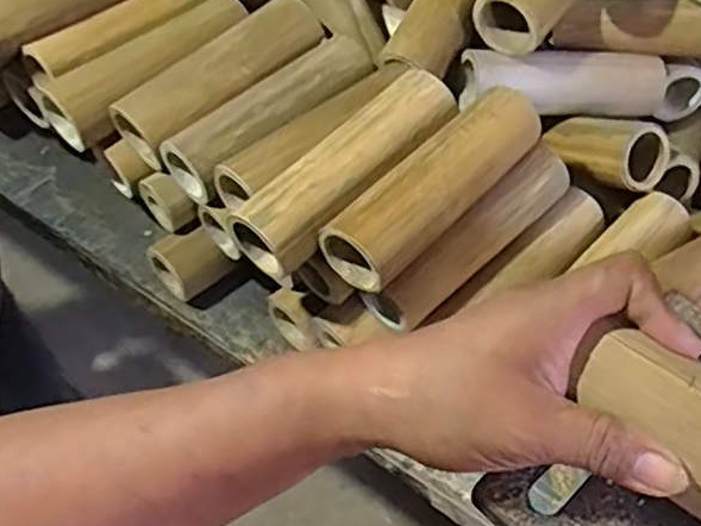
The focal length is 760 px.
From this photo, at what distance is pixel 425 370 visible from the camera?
29.6cm

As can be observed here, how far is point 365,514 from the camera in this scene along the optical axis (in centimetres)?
106.9

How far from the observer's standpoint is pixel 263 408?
0.31 metres

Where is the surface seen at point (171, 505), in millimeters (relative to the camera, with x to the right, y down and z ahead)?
(-70, 97, 309)

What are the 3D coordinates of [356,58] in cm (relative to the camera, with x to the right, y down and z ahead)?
(0.7, -16.6, 63.2)

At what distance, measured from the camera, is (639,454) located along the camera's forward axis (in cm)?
27.1

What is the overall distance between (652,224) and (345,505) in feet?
2.24

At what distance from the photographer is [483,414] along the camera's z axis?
0.913 feet

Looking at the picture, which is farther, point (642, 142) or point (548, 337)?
point (642, 142)

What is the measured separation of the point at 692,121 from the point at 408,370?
1.735 feet

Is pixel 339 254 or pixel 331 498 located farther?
pixel 331 498

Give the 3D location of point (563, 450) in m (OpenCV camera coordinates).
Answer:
(0.080, 0.070, 0.275)

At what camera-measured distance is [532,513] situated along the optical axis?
302mm

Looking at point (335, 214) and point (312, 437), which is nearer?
point (312, 437)

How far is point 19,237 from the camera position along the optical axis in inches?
52.29

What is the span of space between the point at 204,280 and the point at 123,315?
2.622 ft

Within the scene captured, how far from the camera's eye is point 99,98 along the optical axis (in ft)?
2.04

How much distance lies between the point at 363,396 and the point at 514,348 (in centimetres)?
6.3

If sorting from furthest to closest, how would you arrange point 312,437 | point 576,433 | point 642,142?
point 642,142 → point 312,437 → point 576,433

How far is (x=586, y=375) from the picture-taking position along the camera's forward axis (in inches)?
11.47

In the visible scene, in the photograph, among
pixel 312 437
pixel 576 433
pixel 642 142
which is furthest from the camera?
pixel 642 142

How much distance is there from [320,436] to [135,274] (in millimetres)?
421

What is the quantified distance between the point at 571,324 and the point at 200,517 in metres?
0.17
